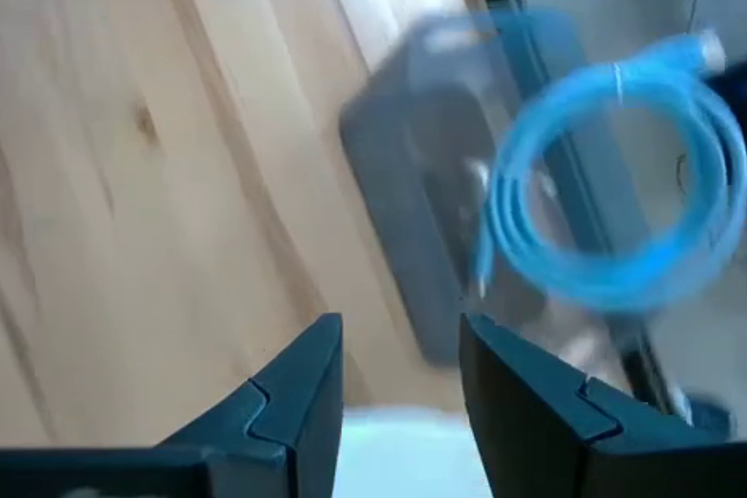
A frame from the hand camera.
Operator: How far away from the viewer does the light blue coil located at [639, 280] sit (centimetres)? Return JSON.
Robot: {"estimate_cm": 30.6}
Operator: left or right of the jaws: the light blue coil located at [639, 280]
Return JSON.
Robot: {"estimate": "right"}
